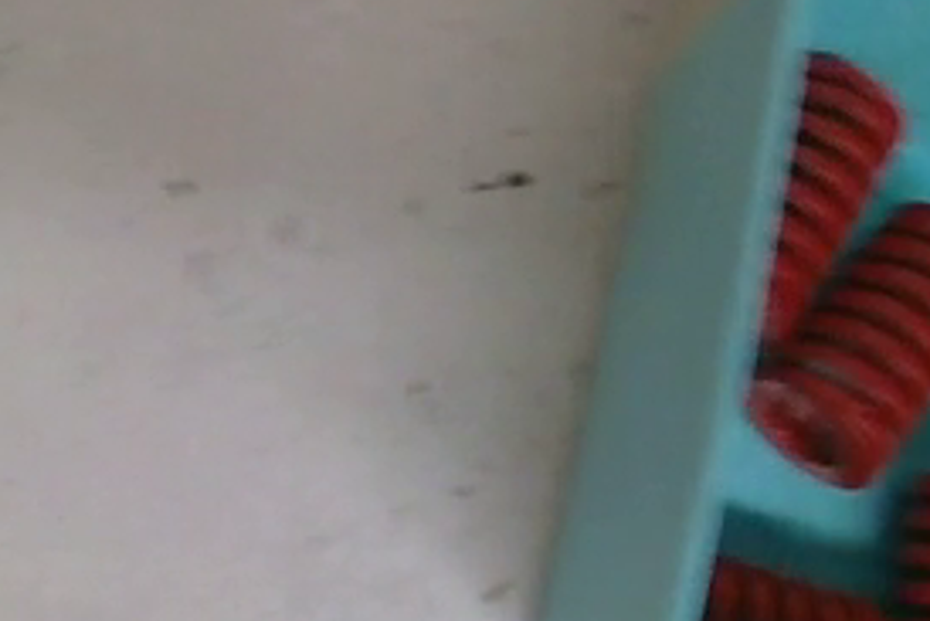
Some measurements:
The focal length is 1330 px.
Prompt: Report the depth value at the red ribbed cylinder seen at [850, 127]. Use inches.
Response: 9.8 in

